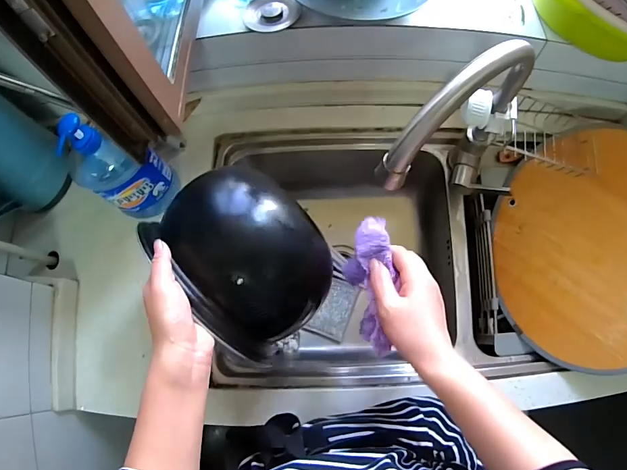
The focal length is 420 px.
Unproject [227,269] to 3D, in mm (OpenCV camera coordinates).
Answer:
(-86, 34, 409)

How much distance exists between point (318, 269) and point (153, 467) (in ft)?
0.894

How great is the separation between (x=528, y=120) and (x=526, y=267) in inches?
9.38

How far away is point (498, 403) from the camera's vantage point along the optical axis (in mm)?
317

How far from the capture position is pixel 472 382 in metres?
0.331

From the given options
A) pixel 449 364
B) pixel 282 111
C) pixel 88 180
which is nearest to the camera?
pixel 449 364

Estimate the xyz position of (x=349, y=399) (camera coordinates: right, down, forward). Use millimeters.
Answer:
(48, 232, 554)

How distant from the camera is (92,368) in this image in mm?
608

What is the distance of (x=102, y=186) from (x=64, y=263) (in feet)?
0.726

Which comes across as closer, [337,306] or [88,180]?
[88,180]

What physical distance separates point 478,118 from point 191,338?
1.407ft

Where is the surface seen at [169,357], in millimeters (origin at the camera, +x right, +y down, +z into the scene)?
(-126, 104, 333)

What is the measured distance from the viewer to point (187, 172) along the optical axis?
701mm

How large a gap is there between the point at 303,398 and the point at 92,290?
15.72 inches

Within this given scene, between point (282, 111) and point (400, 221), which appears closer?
point (282, 111)

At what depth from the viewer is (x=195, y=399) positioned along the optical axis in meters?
0.341

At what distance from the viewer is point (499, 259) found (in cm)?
64.9

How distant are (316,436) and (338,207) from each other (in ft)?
1.695

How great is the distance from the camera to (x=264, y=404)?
22.95 inches

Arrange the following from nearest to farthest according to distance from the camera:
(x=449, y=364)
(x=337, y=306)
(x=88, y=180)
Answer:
(x=449, y=364), (x=88, y=180), (x=337, y=306)

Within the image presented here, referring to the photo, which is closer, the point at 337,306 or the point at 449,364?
the point at 449,364

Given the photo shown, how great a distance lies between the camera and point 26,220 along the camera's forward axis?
27.21 inches

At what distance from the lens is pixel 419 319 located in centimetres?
36.2
